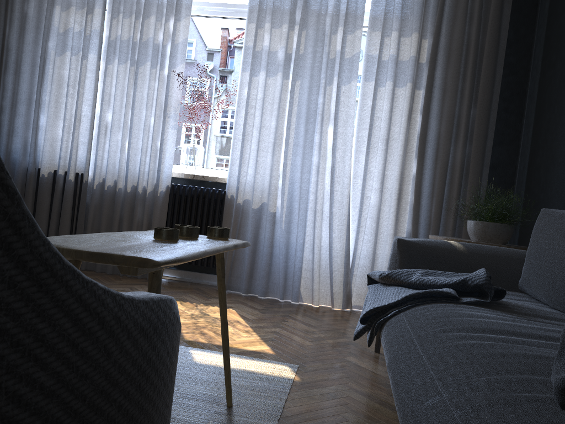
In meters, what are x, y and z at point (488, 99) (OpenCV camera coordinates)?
(1.39, -0.81, 3.31)

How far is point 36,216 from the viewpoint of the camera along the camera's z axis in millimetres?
3841

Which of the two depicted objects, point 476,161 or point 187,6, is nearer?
point 476,161

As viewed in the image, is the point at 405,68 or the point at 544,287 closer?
the point at 544,287

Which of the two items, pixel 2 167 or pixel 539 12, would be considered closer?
pixel 2 167

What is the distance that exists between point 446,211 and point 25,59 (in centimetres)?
344

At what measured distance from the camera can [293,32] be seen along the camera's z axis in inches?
138

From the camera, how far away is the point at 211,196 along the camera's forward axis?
12.2ft

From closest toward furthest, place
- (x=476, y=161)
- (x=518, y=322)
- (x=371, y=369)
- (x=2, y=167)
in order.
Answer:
(x=2, y=167) < (x=518, y=322) < (x=371, y=369) < (x=476, y=161)

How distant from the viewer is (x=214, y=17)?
403 centimetres

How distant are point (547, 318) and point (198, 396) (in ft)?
3.81

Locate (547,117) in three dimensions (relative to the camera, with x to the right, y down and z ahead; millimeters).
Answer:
(1650, -634, 3045)

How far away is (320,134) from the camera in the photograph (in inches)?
136

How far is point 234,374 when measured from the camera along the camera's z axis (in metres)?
1.89

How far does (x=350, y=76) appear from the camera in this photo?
3.45m

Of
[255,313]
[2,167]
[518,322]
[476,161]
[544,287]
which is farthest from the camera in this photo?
[476,161]

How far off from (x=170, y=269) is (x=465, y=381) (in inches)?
126

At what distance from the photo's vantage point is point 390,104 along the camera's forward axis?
11.3 ft

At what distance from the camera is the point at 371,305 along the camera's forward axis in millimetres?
1843

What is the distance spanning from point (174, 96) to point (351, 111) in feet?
4.33

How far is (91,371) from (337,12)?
3.52 meters

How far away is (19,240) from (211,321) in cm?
247

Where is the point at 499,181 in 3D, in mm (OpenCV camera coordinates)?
(1553, -272, 3508)
